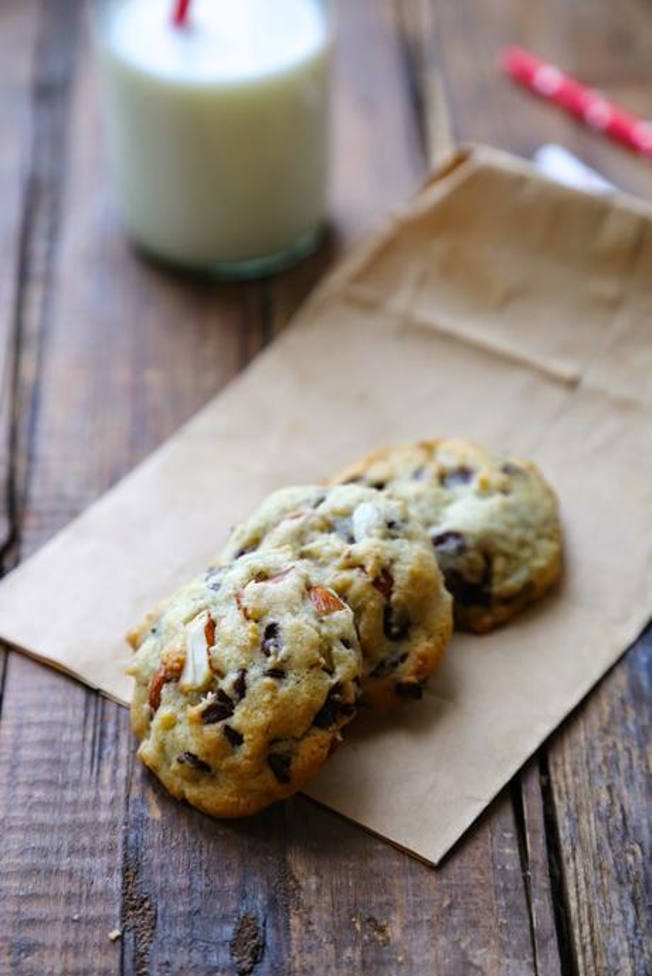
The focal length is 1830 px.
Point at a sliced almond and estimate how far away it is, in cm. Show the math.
Location: (196, 656)
Endpoints: (193, 690), (200, 614)
Size in pixels = √((200 - 193)² + (690 - 614)²) = 76 px
Actual size ≈ 2.0 cm
Distance = focal length × actual size / size in pixels = 1830 × 2.0 / 76 = 48.2 cm
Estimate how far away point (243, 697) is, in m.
0.464
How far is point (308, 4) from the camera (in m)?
0.615
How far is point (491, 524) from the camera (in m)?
0.525
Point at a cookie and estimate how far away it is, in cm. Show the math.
Location: (244, 683)
Endpoints: (190, 802), (301, 561)
Size in pixels = √((301 - 190)² + (802 - 561)²) = 265 px
Actual size ≈ 6.8 cm
Distance = focal length × actual size / size in pixels = 1830 × 6.8 / 265 = 47.0 cm
